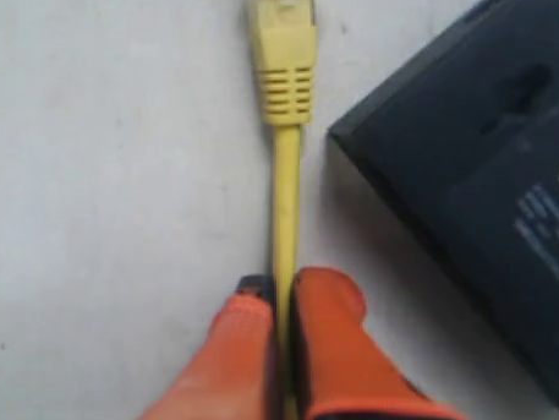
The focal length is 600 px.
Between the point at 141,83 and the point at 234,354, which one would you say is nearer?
the point at 234,354

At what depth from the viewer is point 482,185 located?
0.100m

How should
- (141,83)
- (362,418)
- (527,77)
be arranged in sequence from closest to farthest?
(362,418) < (527,77) < (141,83)

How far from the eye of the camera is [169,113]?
0.121m

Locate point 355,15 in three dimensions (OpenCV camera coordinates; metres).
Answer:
(0.016, -0.040, 0.123)

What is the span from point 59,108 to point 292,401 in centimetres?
7.2

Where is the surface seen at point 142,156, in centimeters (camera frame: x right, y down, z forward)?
(-2.8, -1.1, 12.2)

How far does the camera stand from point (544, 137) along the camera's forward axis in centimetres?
10.0

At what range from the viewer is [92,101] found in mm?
119

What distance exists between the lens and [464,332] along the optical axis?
134 millimetres

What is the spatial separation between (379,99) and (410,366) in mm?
61

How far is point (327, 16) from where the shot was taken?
0.400 feet

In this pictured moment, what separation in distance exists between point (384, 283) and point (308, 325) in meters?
0.040

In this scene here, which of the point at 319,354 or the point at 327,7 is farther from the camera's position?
the point at 327,7

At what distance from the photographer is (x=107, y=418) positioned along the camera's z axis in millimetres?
128

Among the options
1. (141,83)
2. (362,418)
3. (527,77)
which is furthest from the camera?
(141,83)

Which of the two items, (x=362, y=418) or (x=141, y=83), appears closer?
(x=362, y=418)

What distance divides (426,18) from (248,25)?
37 mm

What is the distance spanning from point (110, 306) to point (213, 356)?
0.147 feet

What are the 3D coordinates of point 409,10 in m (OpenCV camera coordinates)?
(0.027, -0.042, 0.124)

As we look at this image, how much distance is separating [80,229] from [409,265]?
69 millimetres

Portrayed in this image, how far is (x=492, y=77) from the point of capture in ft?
0.323

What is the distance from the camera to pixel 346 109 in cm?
12.5
